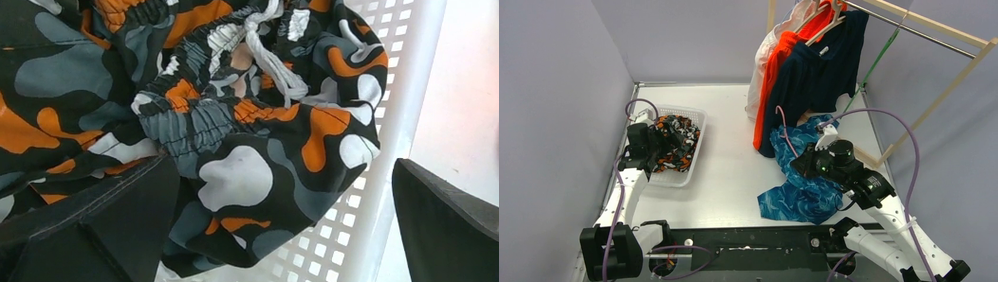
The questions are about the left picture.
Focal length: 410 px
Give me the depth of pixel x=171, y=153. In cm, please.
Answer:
about 19 cm
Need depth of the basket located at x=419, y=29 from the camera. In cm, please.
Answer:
about 22 cm
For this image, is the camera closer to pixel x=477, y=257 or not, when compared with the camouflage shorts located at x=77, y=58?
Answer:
yes
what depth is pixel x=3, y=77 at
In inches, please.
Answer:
about 7 in
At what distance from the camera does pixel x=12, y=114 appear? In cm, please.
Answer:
about 18 cm
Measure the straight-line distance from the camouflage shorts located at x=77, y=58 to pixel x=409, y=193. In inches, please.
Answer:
about 6 in
